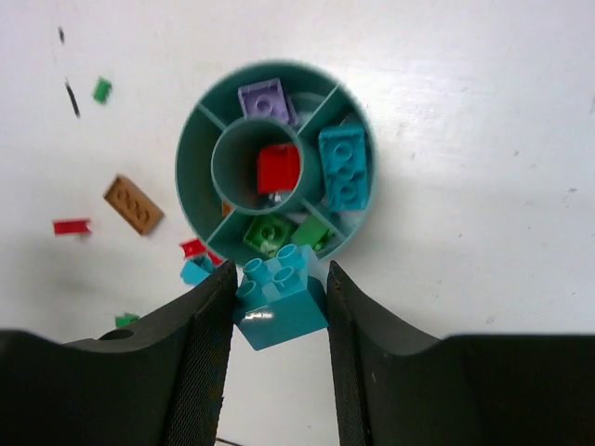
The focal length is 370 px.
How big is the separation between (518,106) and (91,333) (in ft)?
1.616

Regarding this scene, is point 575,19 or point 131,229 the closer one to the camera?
point 575,19

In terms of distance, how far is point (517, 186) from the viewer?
30.0 cm

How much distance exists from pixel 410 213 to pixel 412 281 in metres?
0.061

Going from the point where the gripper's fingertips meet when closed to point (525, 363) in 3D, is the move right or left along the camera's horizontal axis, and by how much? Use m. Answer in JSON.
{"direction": "right", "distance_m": 0.027}

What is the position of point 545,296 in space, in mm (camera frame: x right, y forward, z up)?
(206, 300, -57)

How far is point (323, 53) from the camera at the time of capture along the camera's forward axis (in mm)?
334

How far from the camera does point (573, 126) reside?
288 millimetres

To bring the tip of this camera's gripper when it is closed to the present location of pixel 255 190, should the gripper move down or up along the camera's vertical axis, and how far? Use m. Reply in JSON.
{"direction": "up", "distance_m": 0.045}

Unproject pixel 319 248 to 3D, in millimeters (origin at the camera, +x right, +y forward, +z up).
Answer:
(17, 284, -16)

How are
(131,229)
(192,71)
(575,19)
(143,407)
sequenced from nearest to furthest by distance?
(143,407) → (575,19) → (192,71) → (131,229)

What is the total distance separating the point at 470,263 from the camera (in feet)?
1.027

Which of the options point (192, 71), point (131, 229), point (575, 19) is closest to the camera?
point (575, 19)

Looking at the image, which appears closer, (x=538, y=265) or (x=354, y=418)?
(x=354, y=418)

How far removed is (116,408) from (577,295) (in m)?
0.352

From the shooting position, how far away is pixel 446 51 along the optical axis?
0.308 m

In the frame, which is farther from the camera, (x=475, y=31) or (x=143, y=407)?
(x=475, y=31)

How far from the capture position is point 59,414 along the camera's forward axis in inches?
1.63

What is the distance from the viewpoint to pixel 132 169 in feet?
1.289

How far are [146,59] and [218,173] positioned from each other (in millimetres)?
226

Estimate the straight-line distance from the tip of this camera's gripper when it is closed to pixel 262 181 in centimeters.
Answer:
13.3

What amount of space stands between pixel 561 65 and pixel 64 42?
494mm

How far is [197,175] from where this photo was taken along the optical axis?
0.294 m

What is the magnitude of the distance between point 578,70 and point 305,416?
15.20 inches

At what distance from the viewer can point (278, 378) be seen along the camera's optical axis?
365mm

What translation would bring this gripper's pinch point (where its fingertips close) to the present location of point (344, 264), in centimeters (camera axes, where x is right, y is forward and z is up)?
(5.0, 19.1, -1.7)

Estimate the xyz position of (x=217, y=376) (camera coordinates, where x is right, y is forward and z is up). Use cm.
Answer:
(-2.3, 10.2, -4.2)
